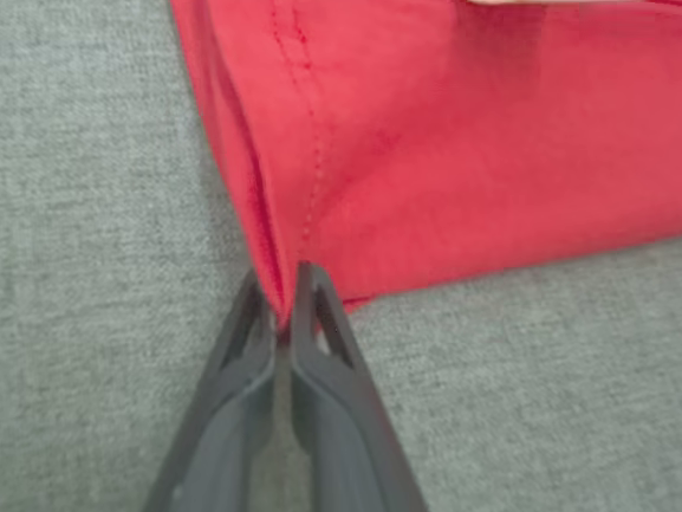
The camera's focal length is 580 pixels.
### Which is the more distant of the surface at column 144, row 468 and the surface at column 630, row 471?
surface at column 630, row 471

### The surface at column 338, row 324 vs the surface at column 429, row 96, which is nearer the lens?
surface at column 338, row 324

### Distance of the surface at column 566, row 94 from camera < 3.9 inches? (Y/N)
N

### What's the z-distance of the surface at column 569, row 182 from the camera, in inches? Just the number.
5.1

### Camera distance of the surface at column 680, row 404, in inches? Just the number.
4.6

